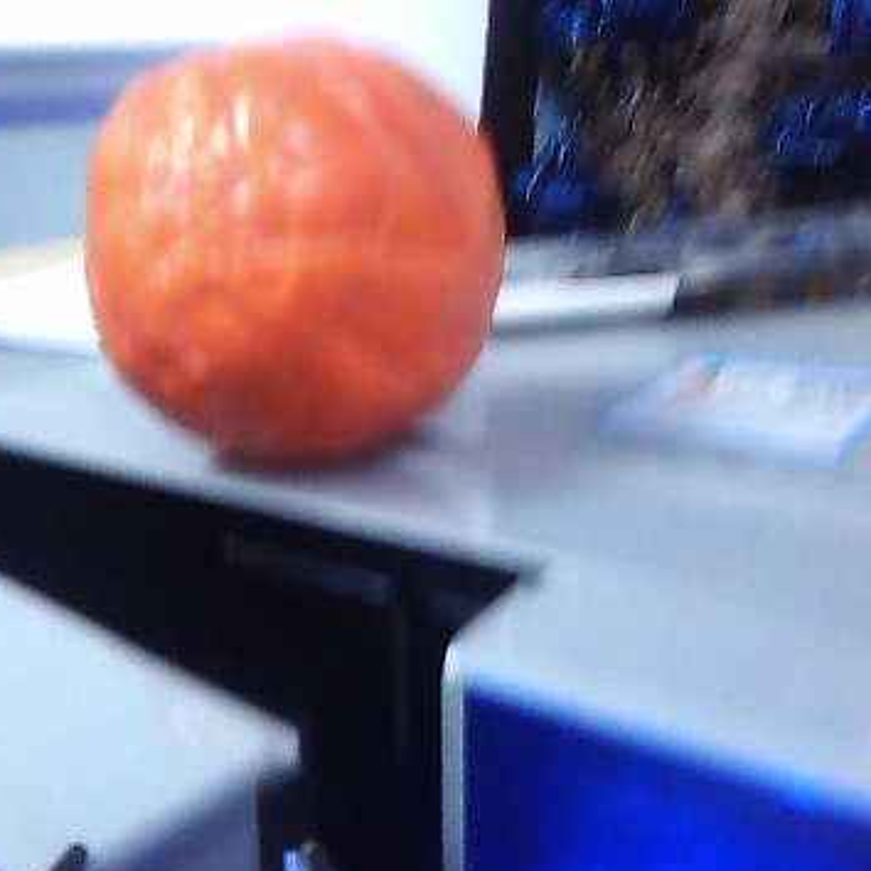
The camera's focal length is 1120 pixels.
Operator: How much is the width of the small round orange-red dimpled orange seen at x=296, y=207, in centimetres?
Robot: About 6.3 cm
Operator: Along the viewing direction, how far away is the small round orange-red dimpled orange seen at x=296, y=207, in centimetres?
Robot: About 15.3 cm
